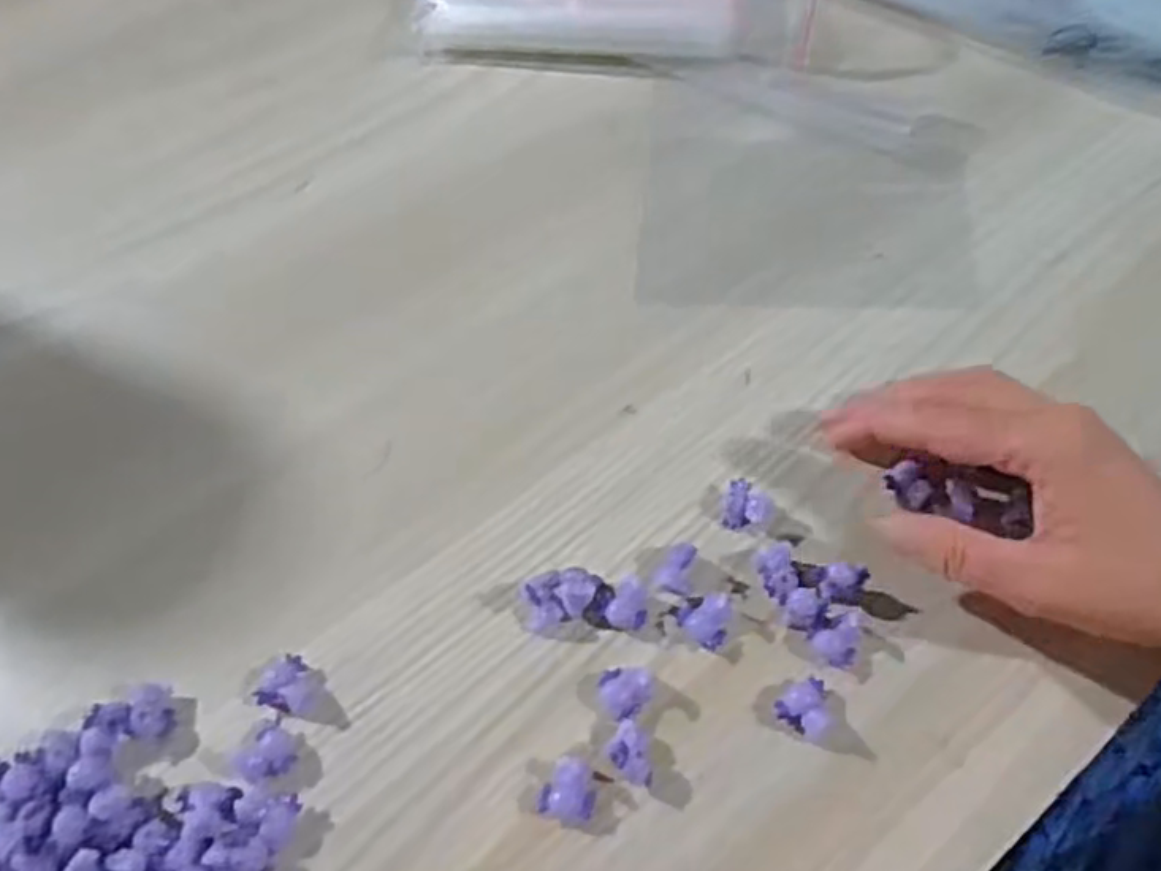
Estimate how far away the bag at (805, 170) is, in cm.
47.8
